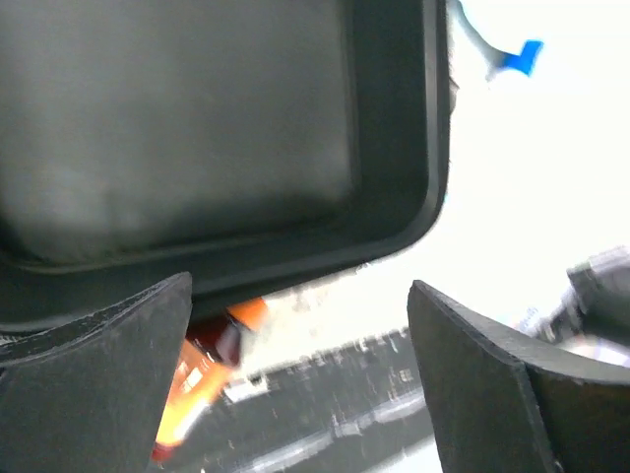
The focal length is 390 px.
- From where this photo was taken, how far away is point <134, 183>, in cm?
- 20.9 cm
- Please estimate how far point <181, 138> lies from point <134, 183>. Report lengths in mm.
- 36 mm
